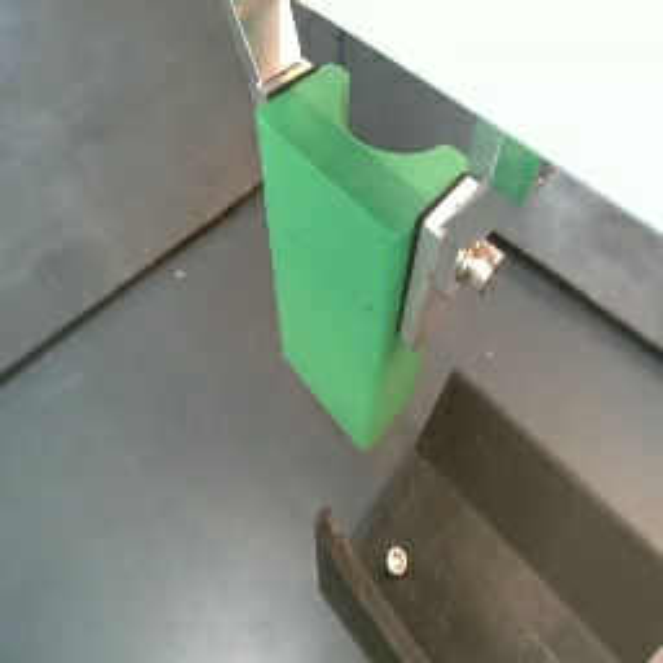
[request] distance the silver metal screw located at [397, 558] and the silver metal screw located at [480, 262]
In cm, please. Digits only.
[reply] 13.0
